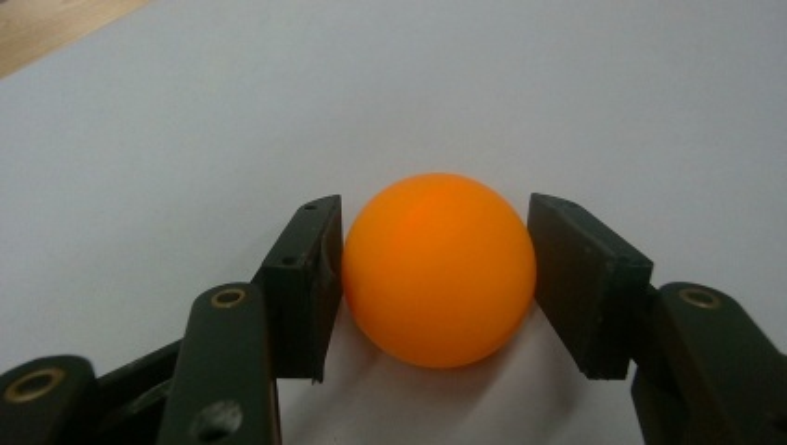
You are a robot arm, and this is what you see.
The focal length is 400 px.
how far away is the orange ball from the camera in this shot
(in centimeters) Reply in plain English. The depth is 7.7 cm.
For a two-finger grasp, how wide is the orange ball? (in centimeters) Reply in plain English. 4.0 cm wide.
